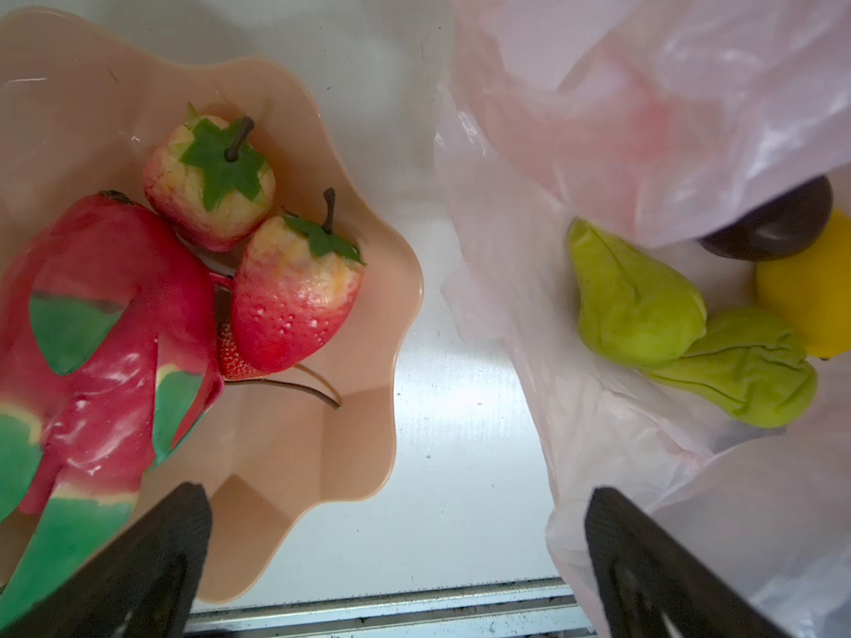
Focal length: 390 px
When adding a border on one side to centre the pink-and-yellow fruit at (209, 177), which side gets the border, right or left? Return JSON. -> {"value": "left"}
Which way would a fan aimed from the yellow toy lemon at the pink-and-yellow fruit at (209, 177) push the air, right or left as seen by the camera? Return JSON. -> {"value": "left"}
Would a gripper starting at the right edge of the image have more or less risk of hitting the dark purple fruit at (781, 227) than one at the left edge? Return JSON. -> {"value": "more"}
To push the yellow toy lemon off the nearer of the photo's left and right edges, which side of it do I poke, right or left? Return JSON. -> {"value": "left"}
